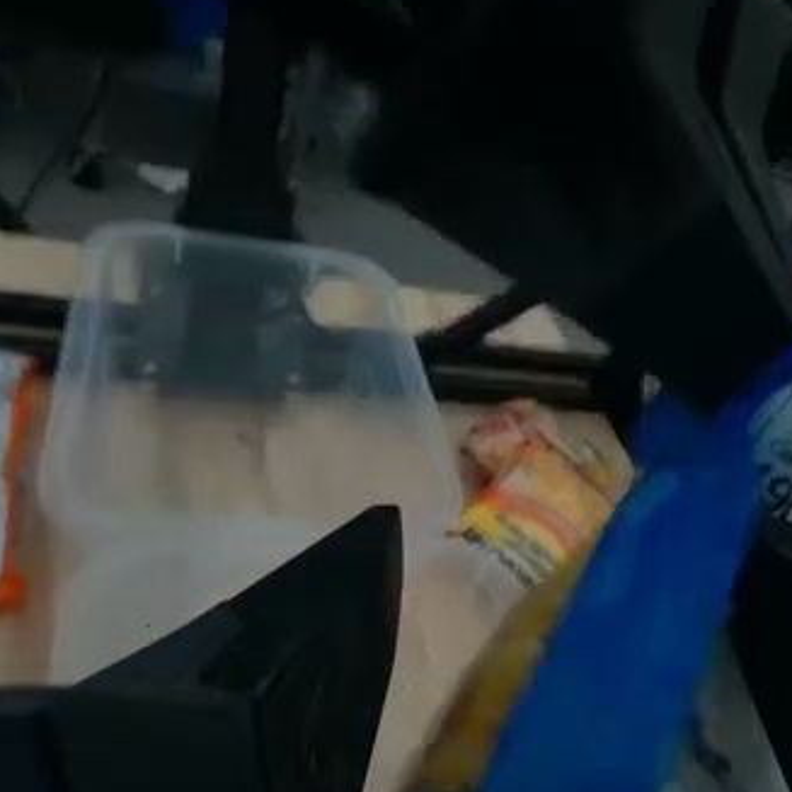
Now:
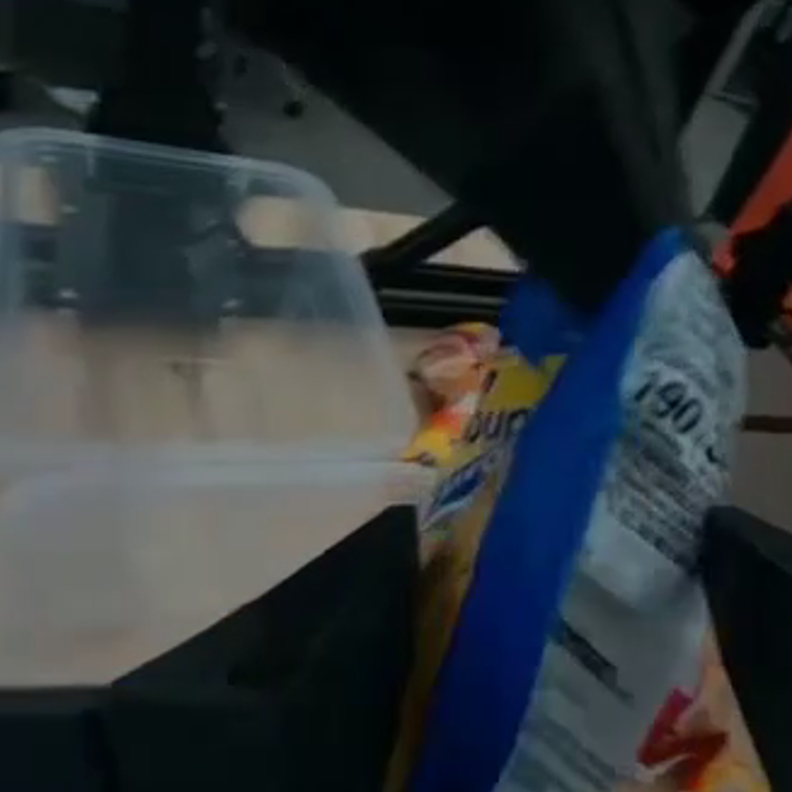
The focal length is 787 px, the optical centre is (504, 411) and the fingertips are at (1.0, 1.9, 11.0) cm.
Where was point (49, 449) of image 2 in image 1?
[129, 515]
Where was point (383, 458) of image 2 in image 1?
[432, 532]
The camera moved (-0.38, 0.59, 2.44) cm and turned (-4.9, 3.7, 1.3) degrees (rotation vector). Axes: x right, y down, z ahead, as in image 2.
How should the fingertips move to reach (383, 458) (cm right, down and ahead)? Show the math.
Same point in image 1: (432, 532)
Lens distortion: small
Without the rotation = (432, 532) rotated by (4.9, -3.7, -1.3) degrees = (383, 467)
Parallax in y = 467 − 458 = 9 px, too small to triangulate
Depth ≈ 34.9 cm
Right of the camera = (x − centre x) × depth ÷ focal length = (383 − 504) × 34.9 ÷ 787 = -5.4 cm
Down from the camera = (y − centre y) × depth ÷ focal length = (458 − 411) × 34.9 ÷ 787 = 2.1 cm
Offset = (right, down, depth) − fingertips = (-5.4, 2.1, 34.9) − (1.0, 1.9, 11.0) = (-6.4, 0.2, 23.9) cm
If I closed now, would that point be between the fingertips? no
